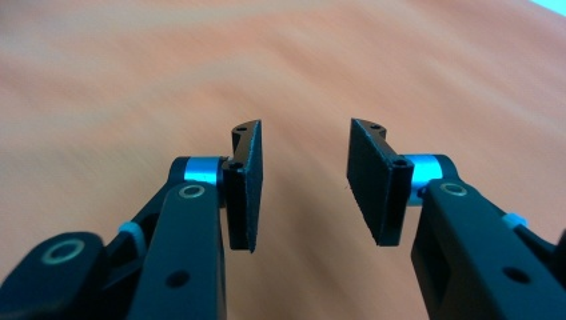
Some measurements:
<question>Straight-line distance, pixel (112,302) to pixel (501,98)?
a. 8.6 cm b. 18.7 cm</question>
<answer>b</answer>
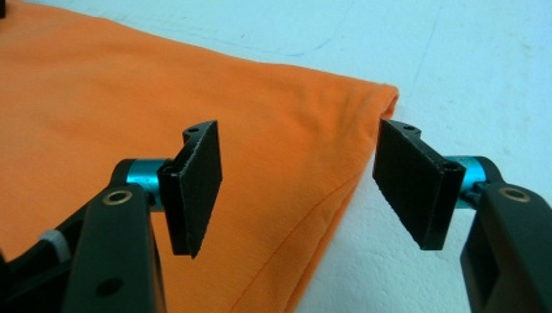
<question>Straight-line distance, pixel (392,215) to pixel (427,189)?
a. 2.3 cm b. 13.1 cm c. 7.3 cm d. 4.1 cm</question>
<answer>c</answer>
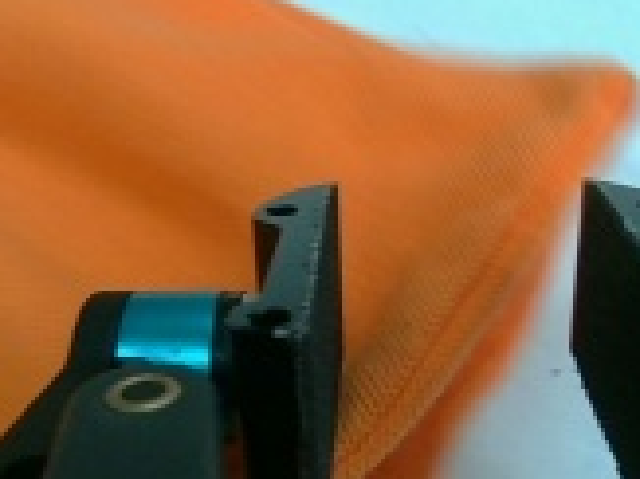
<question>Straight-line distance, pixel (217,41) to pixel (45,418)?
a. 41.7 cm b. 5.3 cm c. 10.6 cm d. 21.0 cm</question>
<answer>c</answer>
